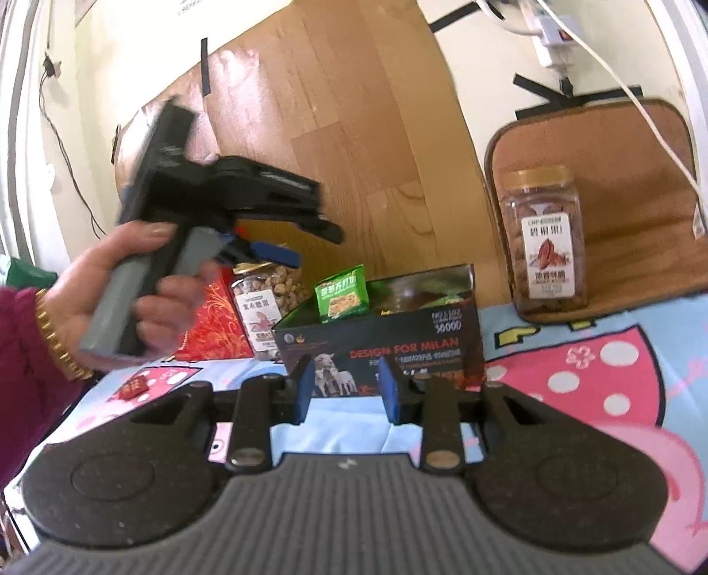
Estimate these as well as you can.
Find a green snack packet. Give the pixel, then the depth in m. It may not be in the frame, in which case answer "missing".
(342, 296), 0.39 meters
